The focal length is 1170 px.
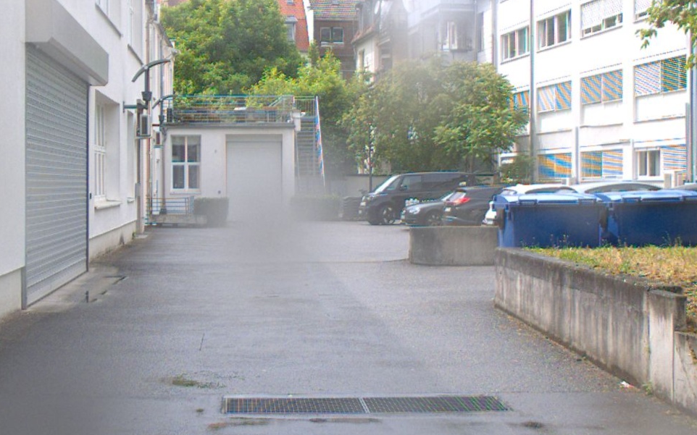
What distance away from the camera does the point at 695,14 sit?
11.5 metres

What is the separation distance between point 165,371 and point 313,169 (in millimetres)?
48929

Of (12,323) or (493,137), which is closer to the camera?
(12,323)

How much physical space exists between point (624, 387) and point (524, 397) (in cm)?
85

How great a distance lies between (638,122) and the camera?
46701mm

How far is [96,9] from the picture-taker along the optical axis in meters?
21.7

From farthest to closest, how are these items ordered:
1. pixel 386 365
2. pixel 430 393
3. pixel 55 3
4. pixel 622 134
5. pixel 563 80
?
pixel 563 80 > pixel 622 134 > pixel 55 3 > pixel 386 365 > pixel 430 393

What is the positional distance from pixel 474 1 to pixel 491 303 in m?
51.9

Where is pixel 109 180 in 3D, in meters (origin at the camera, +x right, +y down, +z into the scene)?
(-5.43, -0.80, 26.31)

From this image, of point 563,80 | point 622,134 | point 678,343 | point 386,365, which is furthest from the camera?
point 563,80

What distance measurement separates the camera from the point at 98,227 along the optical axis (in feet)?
71.5

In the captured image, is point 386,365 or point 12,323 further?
point 12,323

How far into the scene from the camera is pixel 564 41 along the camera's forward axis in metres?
53.9

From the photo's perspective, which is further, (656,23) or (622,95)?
(622,95)

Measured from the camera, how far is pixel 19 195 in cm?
1371

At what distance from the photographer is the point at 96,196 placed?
24.1 metres

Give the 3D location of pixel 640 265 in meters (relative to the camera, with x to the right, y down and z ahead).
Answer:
(2.71, 0.42, 11.17)

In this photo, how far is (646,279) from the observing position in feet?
33.4

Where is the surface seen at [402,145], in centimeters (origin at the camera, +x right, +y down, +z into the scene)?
(259, -333, 5683)

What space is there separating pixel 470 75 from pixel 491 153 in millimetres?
6985

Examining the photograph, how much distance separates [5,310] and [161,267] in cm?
821

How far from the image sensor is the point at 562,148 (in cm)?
5426

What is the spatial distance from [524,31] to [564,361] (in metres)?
49.8
